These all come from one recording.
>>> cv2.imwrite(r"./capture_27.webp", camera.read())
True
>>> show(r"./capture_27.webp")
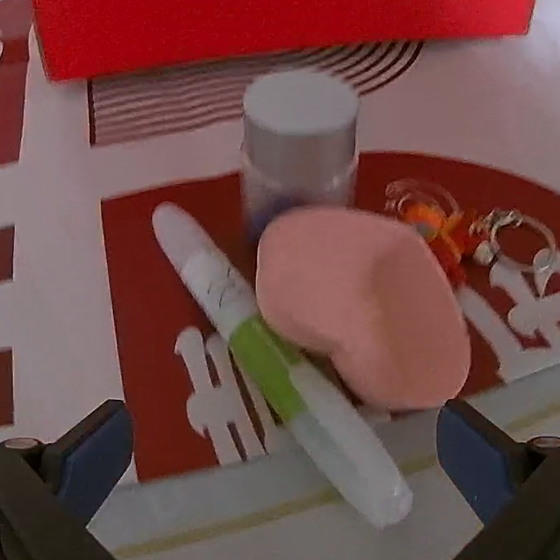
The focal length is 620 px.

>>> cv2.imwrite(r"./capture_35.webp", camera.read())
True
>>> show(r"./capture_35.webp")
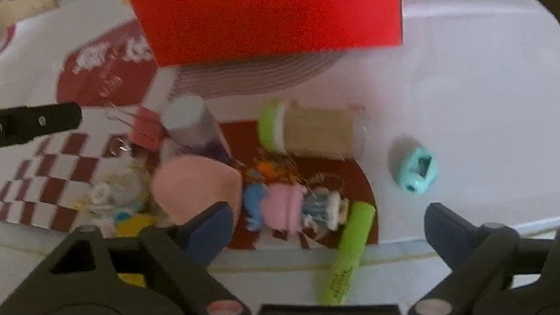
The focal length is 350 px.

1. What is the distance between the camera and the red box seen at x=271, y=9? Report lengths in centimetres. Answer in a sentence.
The red box seen at x=271, y=9 appears at a camera distance of 32.2 centimeters.
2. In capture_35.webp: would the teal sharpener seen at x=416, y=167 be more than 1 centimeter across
yes
